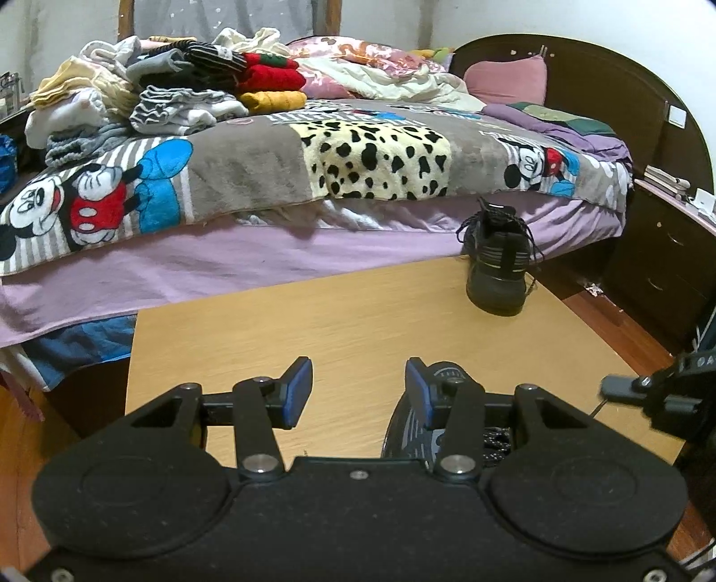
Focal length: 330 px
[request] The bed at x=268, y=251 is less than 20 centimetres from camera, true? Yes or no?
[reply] no
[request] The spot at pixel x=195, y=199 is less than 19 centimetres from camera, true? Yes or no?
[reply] no
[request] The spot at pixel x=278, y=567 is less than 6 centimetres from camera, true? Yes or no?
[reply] yes
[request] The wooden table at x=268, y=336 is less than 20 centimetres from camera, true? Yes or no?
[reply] no
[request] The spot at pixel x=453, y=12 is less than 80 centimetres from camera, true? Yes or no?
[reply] no
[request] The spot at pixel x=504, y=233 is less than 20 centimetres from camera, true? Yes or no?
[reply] no
